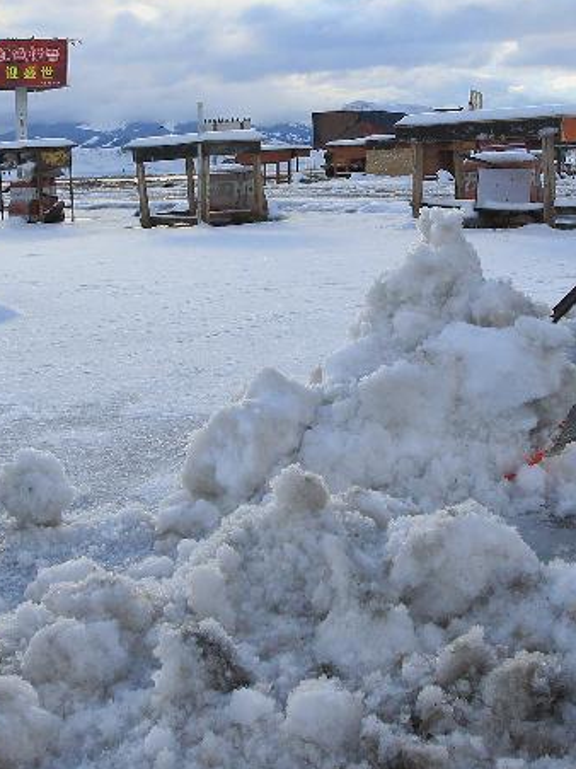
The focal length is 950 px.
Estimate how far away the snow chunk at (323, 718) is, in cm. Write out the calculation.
Edges: (284, 713), (364, 713)
Physical size ≈ 10.1 cm
Size in pixels = 364 - 284 = 80 px
Depth = focal length · physical size / size in pixels = 950 · 10.1 / 80 = 119.9 cm
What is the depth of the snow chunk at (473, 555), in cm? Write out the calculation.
Edges: (390, 586), (516, 529)
Physical size ≈ 20.8 cm
Size in pixels = √((516 - 390)² + (586 - 529)²) = 138 px
Depth = focal length · physical size / size in pixels = 950 · 20.8 / 138 = 143.2 cm
